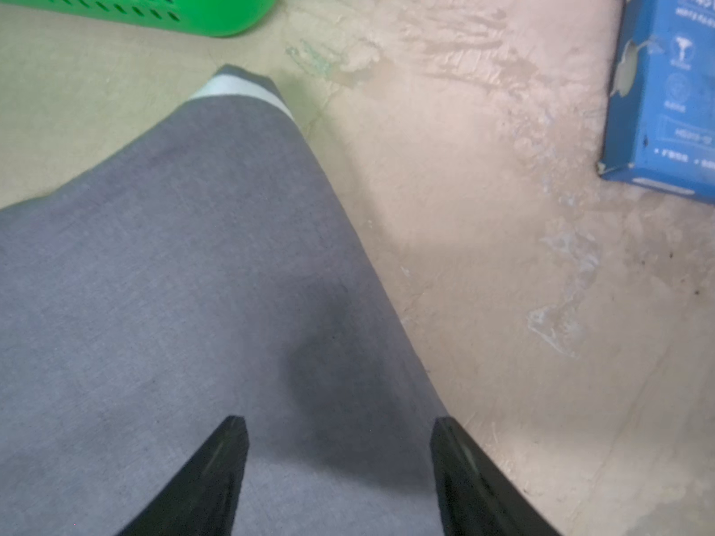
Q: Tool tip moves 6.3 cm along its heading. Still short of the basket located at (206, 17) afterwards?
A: Yes.
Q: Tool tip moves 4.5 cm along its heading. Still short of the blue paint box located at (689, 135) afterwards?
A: Yes.
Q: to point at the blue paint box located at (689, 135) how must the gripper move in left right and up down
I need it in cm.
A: Right 16.3 cm, up 7.6 cm.
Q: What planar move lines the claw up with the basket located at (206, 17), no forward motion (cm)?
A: Left 5.8 cm, up 11.9 cm.
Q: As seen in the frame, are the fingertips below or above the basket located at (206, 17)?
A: Below.
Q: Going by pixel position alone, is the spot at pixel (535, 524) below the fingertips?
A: Yes.
